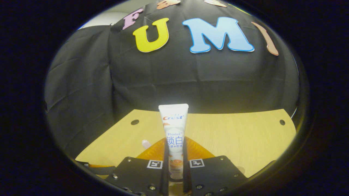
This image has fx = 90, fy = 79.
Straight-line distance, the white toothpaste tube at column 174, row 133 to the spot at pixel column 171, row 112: 34 millimeters.
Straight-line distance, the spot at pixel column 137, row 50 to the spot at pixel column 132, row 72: 193 millimeters.
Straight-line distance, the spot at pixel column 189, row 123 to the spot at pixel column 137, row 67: 550 millimeters.
